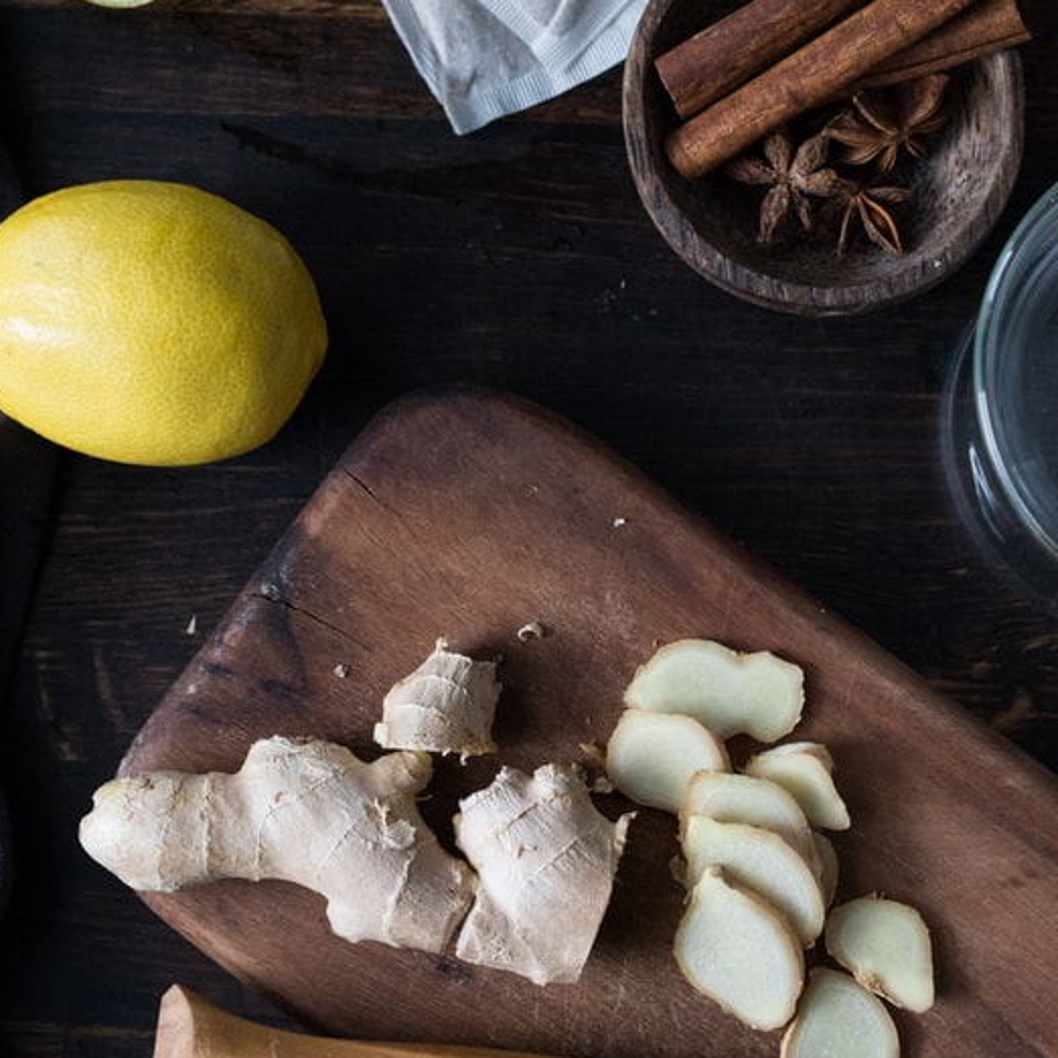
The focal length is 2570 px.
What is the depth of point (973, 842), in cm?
53.2
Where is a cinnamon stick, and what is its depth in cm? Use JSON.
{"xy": [819, 67], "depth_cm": 53.2}
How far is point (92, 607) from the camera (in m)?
0.558
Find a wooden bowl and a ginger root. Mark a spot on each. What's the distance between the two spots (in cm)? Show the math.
Wooden bowl: pixel (732, 209), depth ≈ 54.9 cm
Ginger root: pixel (378, 850), depth ≈ 51.2 cm
Offset in the image plane ≈ 14.7 cm
Depth offset = 54.9 - 51.2 = 3.7 cm
Distance = sqrt(offset in the image plane^2 + depth offset^2) = sqrt(14.7^2 + 3.7^2) = 15.2 cm
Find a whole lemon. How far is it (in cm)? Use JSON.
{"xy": [142, 323], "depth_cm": 50.4}
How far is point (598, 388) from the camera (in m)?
0.562
